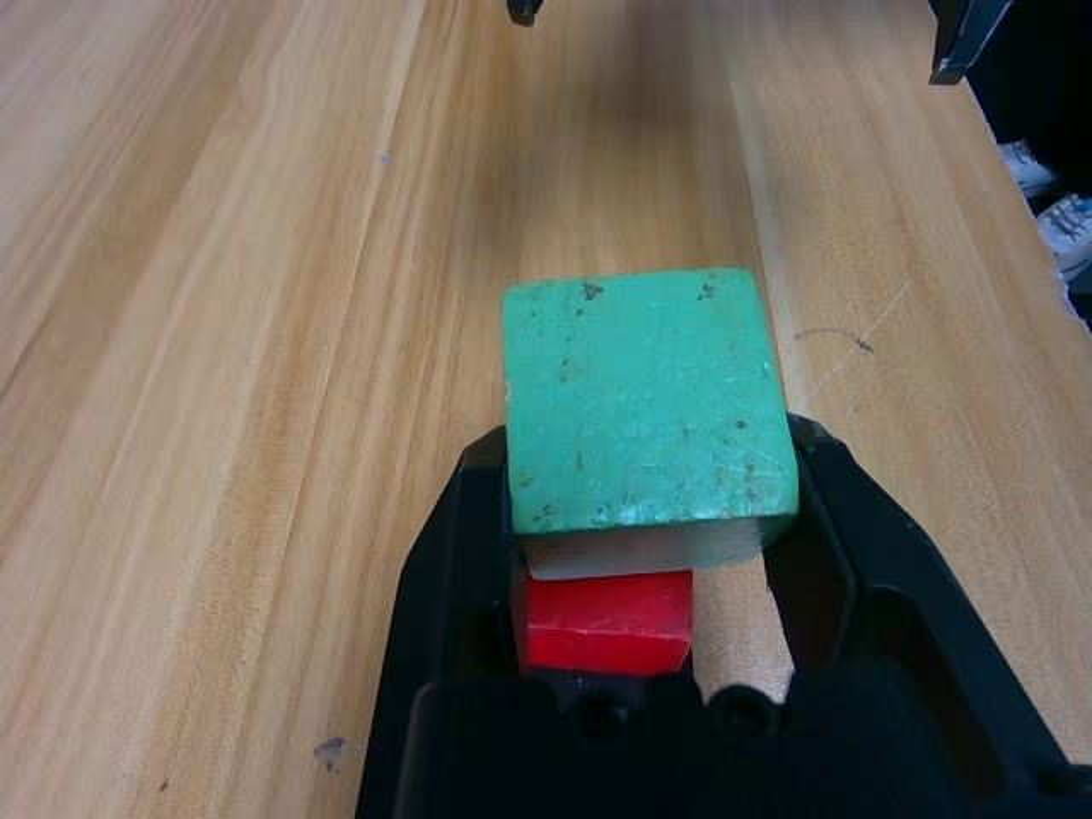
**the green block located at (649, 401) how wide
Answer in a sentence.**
To grasp the green block located at (649, 401), the gripper must open about 0.039 meters.

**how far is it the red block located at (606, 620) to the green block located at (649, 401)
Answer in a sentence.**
The distance separating the red block located at (606, 620) and the green block located at (649, 401) is roughly 0.051 meters.

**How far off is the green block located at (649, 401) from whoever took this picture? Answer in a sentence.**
Looking through the camera, the green block located at (649, 401) is about 0.096 meters away.

